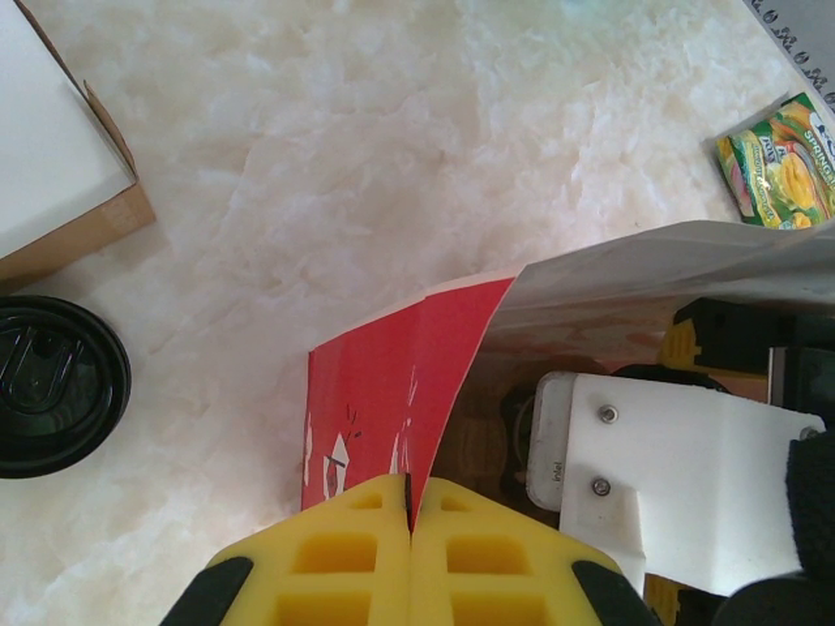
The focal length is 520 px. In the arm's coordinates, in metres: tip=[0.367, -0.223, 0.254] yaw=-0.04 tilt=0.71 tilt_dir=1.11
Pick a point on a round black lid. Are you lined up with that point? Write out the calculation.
Round black lid: at (65, 368)
Spot straight below the gripper: (282, 439)
Error right in the picture: about -0.115 m
Error up in the picture: about 0.037 m
Picture right, in the arm's axes = (cos(yaw), sin(yaw)) = (cos(-0.04), sin(-0.04)) = (0.999, -0.040)
Picture up, in the arm's axes = (-sin(yaw), cos(yaw)) = (0.040, 0.999)
Move = error right * picture right + error up * picture up = -0.115 * (0.999, -0.040) + 0.037 * (0.040, 0.999) = (-0.113, 0.042) m
New position = tip + move = (0.367, -0.223) + (-0.113, 0.042) = (0.254, -0.181) m
Length of the move = sqrt((-0.113)^2 + 0.042^2) = 0.121 m
Lined up (within 0.02 m)? 0.121 >= 0.02, so no
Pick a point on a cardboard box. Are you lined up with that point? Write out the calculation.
Cardboard box: at (73, 194)
Spot straight below the gripper: (282, 439)
Error right in the picture: about -0.115 m
Error up in the picture: about 0.123 m
Picture right, in the arm's axes = (cos(yaw), sin(yaw)) = (cos(-0.04), sin(-0.04)) = (0.999, -0.040)
Picture up, in the arm's axes = (-sin(yaw), cos(yaw)) = (0.040, 0.999)
Move = error right * picture right + error up * picture up = -0.115 * (0.999, -0.040) + 0.123 * (0.040, 0.999) = (-0.110, 0.127) m
New position = tip + move = (0.367, -0.223) + (-0.110, 0.127) = (0.257, -0.096) m
Length of the move = sqrt((-0.110)^2 + 0.127^2) = 0.168 m
Lined up (within 0.02 m)? 0.168 >= 0.02, so no
